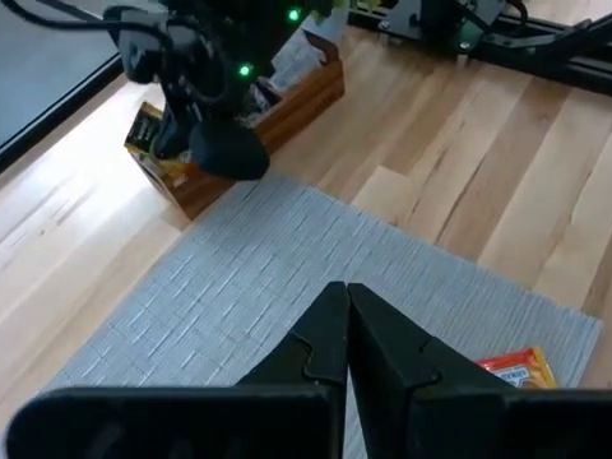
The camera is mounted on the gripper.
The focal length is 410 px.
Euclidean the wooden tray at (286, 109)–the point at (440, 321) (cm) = 27.7
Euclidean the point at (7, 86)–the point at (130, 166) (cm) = 223.4
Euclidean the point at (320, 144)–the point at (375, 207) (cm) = 10.7
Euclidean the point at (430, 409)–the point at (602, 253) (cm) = 39.3
